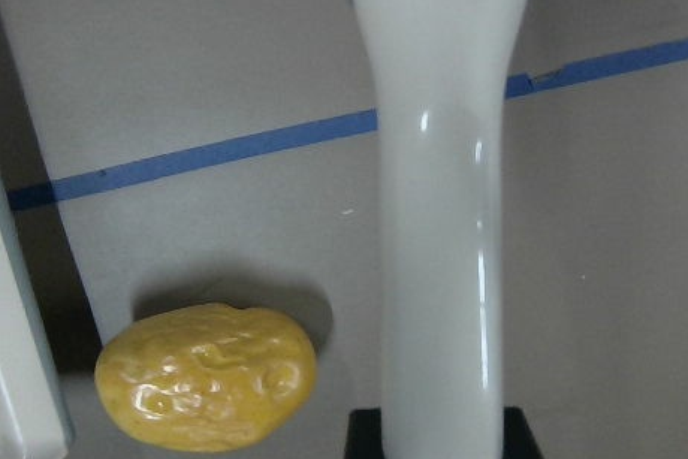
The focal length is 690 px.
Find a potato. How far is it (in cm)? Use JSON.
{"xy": [207, 376], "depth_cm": 28.7}
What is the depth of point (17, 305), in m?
0.299
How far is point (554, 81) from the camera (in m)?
0.312
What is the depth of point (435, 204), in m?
0.127
